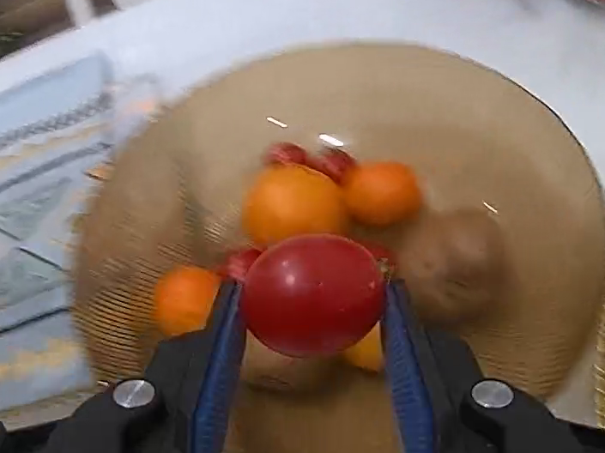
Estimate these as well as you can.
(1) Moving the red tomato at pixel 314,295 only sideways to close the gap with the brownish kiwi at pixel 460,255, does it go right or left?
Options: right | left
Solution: right
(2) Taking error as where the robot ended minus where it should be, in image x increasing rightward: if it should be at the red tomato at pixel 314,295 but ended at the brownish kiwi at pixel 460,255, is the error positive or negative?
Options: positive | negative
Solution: positive
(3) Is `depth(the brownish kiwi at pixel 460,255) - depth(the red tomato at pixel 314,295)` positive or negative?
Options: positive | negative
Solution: positive
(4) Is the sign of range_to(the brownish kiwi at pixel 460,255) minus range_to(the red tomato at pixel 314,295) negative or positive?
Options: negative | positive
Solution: positive
